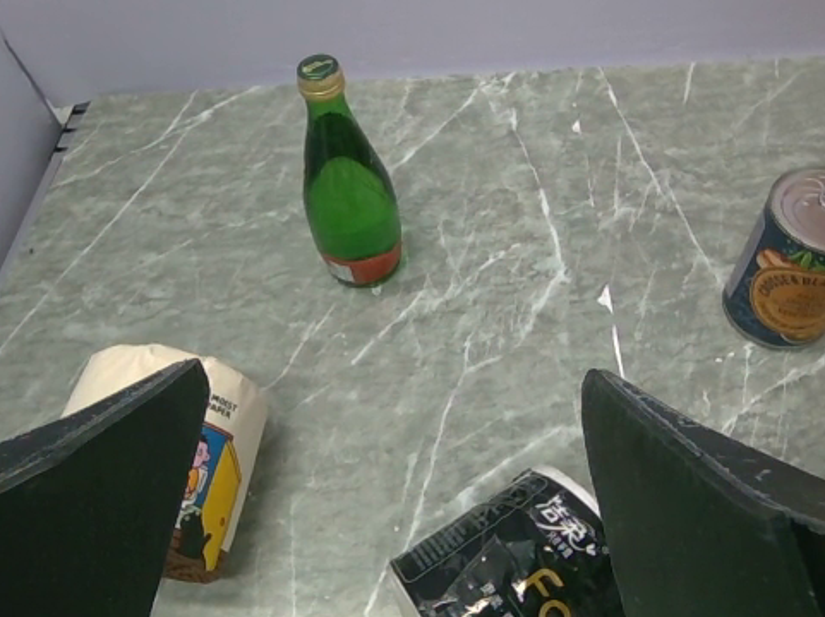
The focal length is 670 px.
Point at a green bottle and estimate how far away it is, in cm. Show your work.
Location: (347, 179)
Edges: (304, 179), (379, 161)
Apparent size = √((379 − 304)² + (179 − 161)²) = 77 px
Real size ≈ 5.2 cm
Depth = focal length × real size ÷ apparent size = 670 × 5.2 ÷ 77 = 45.2 cm
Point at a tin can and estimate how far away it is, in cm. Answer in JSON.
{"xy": [813, 257], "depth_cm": 39.6}
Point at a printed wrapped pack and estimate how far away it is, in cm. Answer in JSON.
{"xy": [223, 470], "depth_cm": 38.0}
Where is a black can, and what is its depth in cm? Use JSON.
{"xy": [523, 590], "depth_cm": 30.4}
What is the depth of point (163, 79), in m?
0.700
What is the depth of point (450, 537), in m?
0.336
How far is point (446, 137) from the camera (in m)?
0.628
